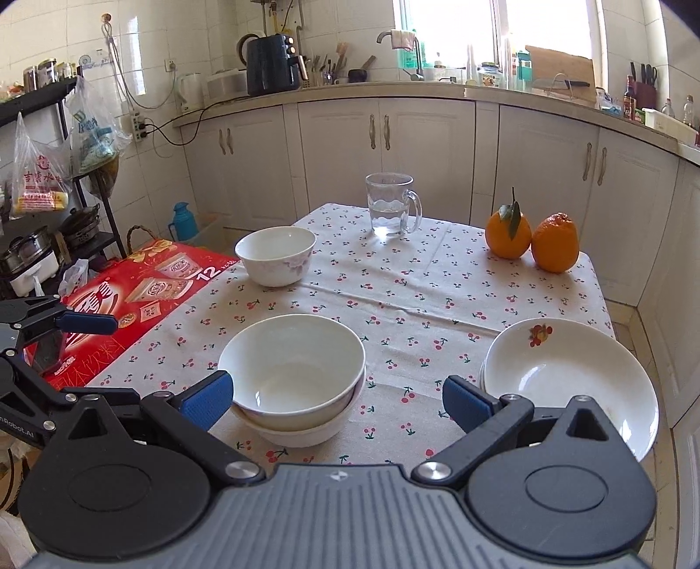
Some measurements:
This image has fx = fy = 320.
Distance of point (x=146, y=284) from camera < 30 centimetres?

no

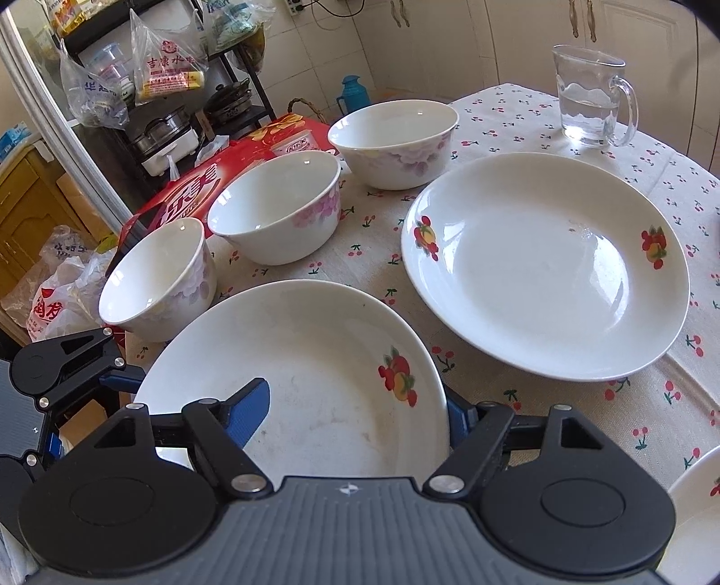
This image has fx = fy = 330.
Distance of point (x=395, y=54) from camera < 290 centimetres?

yes

